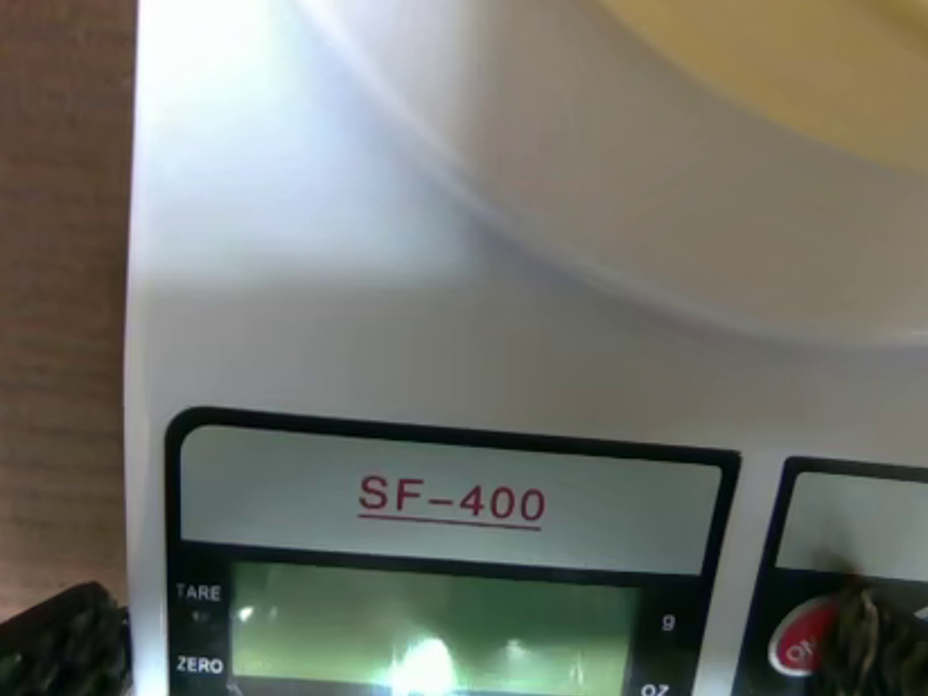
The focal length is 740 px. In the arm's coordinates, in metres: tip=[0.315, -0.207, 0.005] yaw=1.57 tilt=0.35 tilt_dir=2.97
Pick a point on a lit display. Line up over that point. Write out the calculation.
Lit display: pixel (436, 638)
Spot straight below the gripper: (476, 639)
Offset right in the picture ≈ -0.005 m
Offset up in the picture ≈ 0.001 m
Picture right, in the arm's axes = (cos(yaw), sin(yaw)) = (cos(1.57), sin(1.57)) = (0.001, 1.000)
Picture up, in the arm's axes = (-sin(yaw), cos(yaw)) = (-1.000, 0.001)
Move = offset right × picture right + offset up × picture up = -0.005 × (0.001, 1.000) + 0.001 × (-1.000, 0.001) = (-0.001, -0.005) m
Target = tip + move = (0.315, -0.207) + (-0.001, -0.005) = (0.314, -0.212) m
Distance to move = √((-0.001)² + (-0.005)²) = 0.005 m
Lined up already (within 0.02 m)? 0.005 < 0.02, so yes
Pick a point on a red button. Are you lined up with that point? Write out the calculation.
Red button: pixel (800, 638)
Spot straight below the gripper: (476, 639)
Offset right in the picture ≈ 0.042 m
Offset up in the picture ≈ 0.000 m
Picture right, in the arm's axes = (cos(yaw), sin(yaw)) = (cos(1.57), sin(1.57)) = (0.001, 1.000)
Picture up, in the arm's axes = (-sin(yaw), cos(yaw)) = (-1.000, 0.001)
Move = offset right × picture right + offset up × picture up = 0.042 × (0.001, 1.000) + 0.000 × (-1.000, 0.001) = (0.000, 0.042) m
Target = tip + move = (0.315, -0.207) + (0.000, 0.042) = (0.315, -0.165) m
Distance to move = √(0.000² + 0.042²) = 0.042 m
Lined up (within 0.02 m)? 0.042 ≥ 0.02, so no
